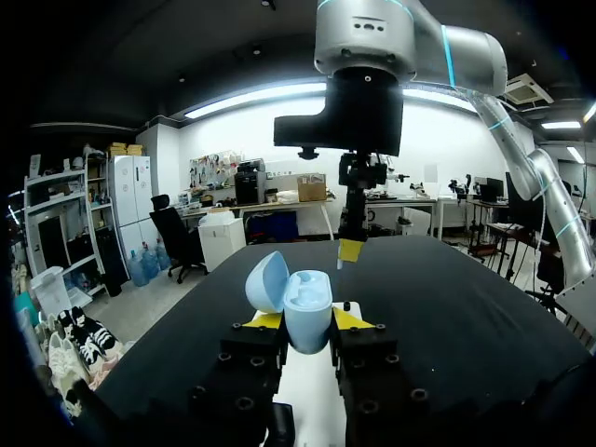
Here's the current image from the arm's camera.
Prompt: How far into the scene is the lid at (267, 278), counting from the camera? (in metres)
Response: About 0.100 metres.

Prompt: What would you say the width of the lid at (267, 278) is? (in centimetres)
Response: Maybe 2.2 centimetres.

